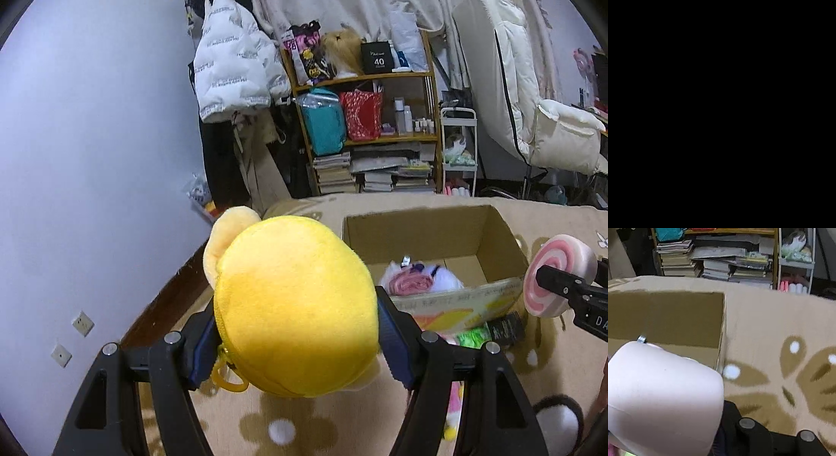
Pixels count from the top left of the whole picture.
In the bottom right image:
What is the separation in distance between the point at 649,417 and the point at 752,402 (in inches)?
9.29

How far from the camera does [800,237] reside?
94.7 centimetres

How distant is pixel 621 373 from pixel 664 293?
0.748 feet

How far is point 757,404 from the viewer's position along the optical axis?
283 millimetres

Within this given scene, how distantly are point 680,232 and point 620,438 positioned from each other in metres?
1.122

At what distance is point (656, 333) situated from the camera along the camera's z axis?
1.106 feet

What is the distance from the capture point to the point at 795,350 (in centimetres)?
35.4

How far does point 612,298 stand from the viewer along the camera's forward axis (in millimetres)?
290

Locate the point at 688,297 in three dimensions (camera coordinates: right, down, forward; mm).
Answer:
(-45, -61, 281)

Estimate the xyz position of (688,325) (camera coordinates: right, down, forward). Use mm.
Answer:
(-51, -24, 318)

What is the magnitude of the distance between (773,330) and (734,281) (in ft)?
2.778

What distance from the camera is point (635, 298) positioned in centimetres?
28.8

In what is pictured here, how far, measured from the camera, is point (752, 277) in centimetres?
115.7

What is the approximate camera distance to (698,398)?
76 mm

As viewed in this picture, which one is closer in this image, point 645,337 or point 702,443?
point 702,443

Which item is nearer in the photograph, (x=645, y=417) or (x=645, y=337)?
(x=645, y=417)

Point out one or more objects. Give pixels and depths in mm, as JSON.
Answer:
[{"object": "cardboard box", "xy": [652, 313], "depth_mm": 308}, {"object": "pale pink soft cushion", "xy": [659, 403], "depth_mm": 69}]

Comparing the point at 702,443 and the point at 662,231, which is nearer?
the point at 702,443
